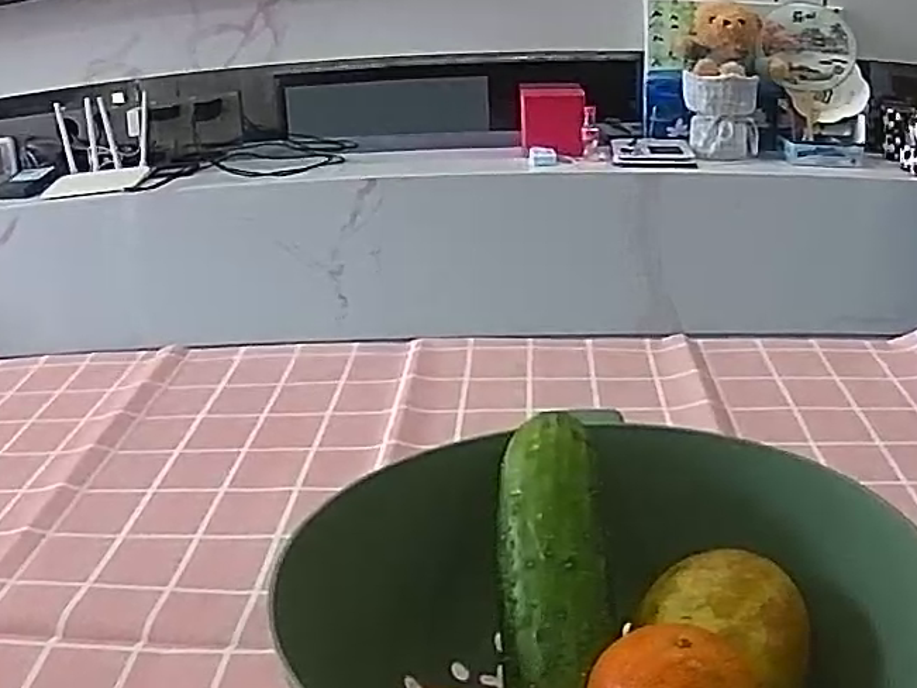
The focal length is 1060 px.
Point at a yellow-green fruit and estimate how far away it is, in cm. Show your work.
Location: (734, 606)
Endpoints: (671, 565), (808, 672)
Span in the image = sqrt((808 - 671)**2 + (672 - 565)**2) = 174 px
Real span ~ 5.4 cm
Distance from the camera = focal length * real span / span in the image = 1060 * 5.4 / 174 = 32.9 cm
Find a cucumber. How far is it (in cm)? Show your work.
Location: (551, 585)
Endpoints: (498, 592), (610, 584)
Span in the image = sqrt((610 - 498)**2 + (592 - 584)**2) = 112 px
Real span ~ 3.4 cm
Distance from the camera = focal length * real span / span in the image = 1060 * 3.4 / 112 = 32.2 cm
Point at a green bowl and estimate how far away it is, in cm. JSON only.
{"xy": [896, 571], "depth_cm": 30.4}
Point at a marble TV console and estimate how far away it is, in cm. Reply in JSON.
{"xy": [282, 247], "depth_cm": 180.2}
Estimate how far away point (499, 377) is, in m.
0.63
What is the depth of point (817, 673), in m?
0.33
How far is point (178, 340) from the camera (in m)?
1.88
